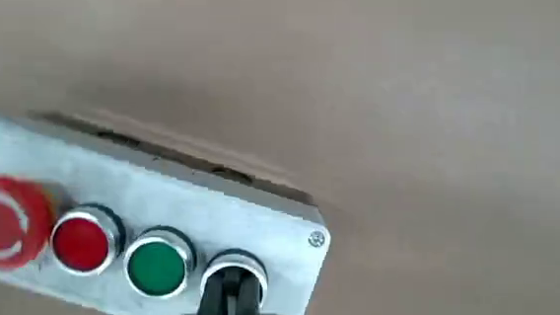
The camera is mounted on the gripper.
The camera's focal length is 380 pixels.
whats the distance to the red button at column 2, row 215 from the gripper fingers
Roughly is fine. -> 4 inches.
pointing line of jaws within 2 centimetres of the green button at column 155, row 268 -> No.
